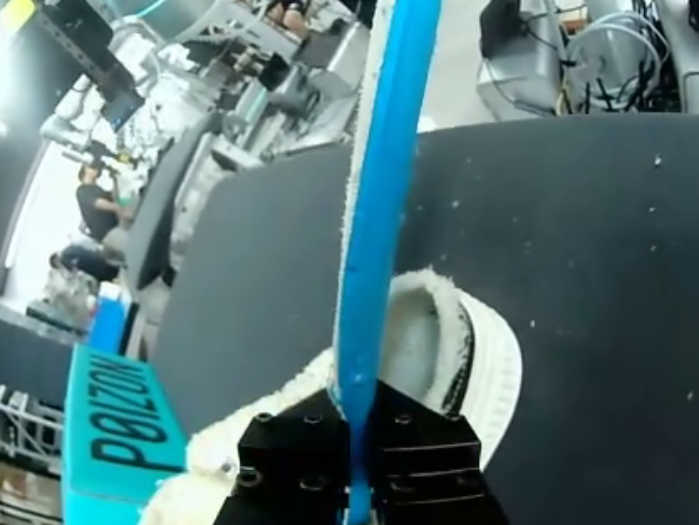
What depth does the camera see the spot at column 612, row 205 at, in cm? 13.7 cm
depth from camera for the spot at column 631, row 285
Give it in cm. 12.1 cm
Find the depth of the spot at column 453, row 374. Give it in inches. 4.9 in
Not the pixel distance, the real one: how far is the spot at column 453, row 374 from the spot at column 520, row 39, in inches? 39.7 in
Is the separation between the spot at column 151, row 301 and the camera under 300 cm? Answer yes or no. yes
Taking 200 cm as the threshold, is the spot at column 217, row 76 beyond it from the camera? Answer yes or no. yes
